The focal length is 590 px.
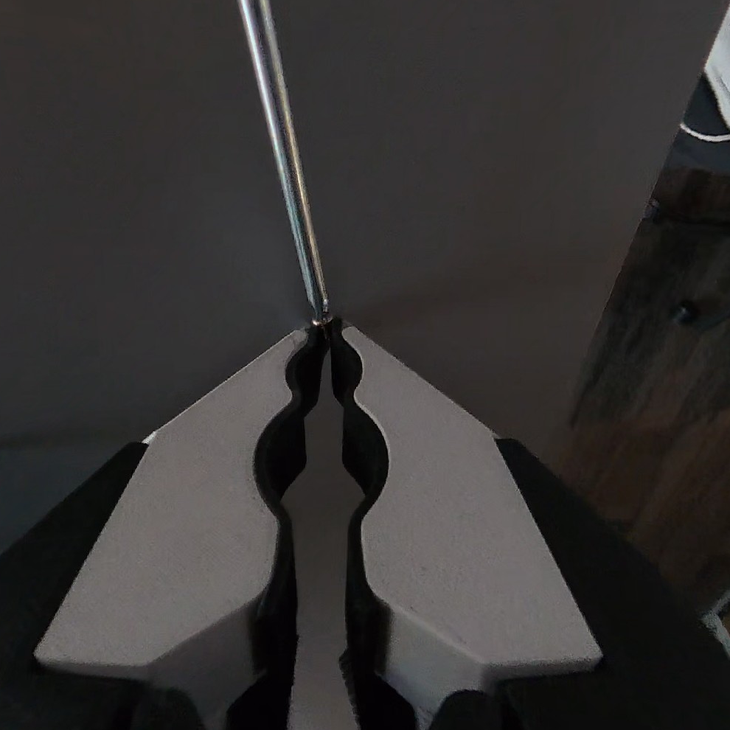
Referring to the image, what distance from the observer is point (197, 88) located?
112 millimetres

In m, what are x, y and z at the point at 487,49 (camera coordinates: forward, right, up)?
(0.117, 0.022, 0.060)

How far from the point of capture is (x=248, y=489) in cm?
8.5

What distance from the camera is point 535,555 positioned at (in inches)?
3.03

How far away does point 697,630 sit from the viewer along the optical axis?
0.07 meters

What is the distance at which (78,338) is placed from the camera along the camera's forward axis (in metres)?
0.14

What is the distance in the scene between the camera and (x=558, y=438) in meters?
2.02

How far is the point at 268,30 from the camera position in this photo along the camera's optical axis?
0.301ft

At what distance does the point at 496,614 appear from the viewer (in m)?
0.07

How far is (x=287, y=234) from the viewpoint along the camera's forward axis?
0.445ft
